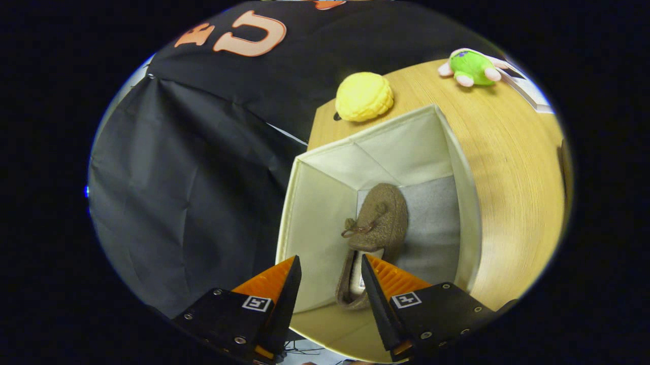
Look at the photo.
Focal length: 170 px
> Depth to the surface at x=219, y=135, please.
63.6 cm
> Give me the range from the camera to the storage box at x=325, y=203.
24.8 cm
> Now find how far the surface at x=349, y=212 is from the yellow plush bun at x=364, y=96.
28.0 cm
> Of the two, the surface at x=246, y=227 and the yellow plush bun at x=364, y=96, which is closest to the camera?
the yellow plush bun at x=364, y=96
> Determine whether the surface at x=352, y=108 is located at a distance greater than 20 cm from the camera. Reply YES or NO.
YES
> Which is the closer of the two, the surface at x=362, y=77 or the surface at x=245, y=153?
the surface at x=362, y=77
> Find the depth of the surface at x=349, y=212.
28.5 cm
